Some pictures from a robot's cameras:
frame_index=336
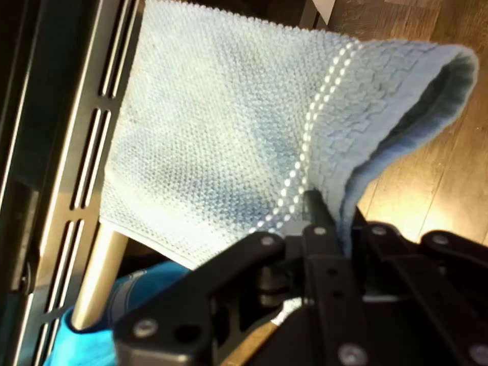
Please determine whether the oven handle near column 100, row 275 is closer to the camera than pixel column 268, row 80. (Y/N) N.
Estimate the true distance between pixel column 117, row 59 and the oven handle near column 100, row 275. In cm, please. 21.3 cm.
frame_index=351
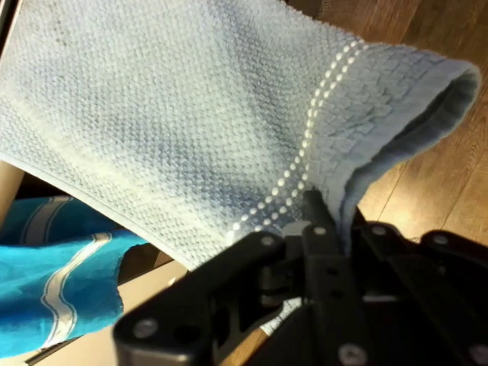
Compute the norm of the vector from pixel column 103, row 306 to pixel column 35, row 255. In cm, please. 17.7 cm.
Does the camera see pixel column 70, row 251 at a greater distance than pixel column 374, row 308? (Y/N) Y.
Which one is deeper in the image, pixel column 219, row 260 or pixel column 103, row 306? Pixel column 103, row 306.
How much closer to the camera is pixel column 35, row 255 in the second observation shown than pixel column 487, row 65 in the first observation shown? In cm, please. 51.6 cm.
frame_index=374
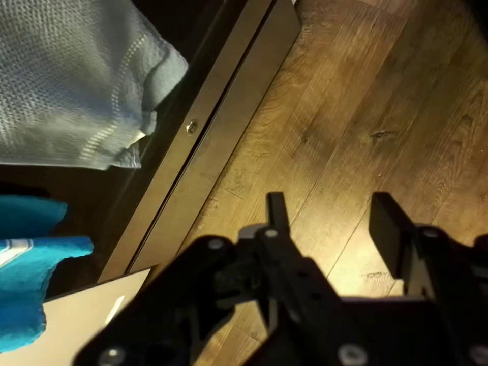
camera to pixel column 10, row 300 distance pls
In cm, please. 48.1 cm.
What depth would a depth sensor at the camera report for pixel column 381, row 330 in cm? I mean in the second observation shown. 8.3 cm.
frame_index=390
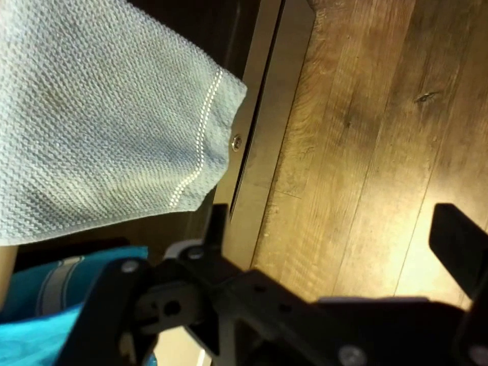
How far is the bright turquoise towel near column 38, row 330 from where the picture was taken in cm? 36.2 cm.
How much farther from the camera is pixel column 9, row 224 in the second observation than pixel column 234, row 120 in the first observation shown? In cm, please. 22.6 cm.
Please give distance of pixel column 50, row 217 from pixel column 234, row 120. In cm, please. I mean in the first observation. 26.7 cm.
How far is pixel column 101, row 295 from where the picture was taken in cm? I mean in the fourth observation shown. 9.7 cm.
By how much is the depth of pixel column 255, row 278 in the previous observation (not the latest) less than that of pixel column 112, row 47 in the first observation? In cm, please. 23.8 cm.
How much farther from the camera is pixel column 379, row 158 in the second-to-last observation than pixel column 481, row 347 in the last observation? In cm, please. 85.7 cm.
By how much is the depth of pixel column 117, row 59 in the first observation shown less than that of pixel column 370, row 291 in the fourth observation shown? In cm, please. 59.0 cm.
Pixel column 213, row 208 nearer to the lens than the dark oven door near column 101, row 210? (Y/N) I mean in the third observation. N.
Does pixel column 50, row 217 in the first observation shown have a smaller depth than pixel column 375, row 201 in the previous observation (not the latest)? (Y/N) N.
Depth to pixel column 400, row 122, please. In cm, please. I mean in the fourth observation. 90.1 cm.
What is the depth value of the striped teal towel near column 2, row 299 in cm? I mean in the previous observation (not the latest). 47.0 cm.
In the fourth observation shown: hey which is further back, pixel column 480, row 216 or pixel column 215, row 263 Pixel column 480, row 216.
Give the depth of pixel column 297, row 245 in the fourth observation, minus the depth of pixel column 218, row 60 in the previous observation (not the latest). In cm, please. 33.7 cm.
